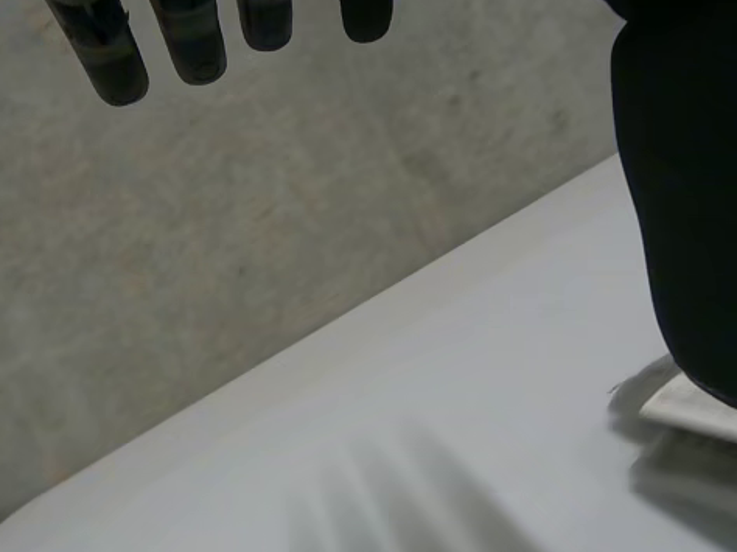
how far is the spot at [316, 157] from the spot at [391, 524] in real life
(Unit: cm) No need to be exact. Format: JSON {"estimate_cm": 43}
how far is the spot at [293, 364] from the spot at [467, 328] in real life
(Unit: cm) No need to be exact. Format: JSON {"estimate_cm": 20}
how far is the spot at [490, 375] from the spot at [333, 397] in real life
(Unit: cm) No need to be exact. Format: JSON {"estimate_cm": 15}
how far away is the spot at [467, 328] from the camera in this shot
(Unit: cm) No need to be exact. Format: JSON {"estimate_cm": 53}
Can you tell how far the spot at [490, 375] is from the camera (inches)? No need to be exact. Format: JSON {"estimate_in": 18}
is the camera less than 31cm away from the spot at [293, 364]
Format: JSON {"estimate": false}
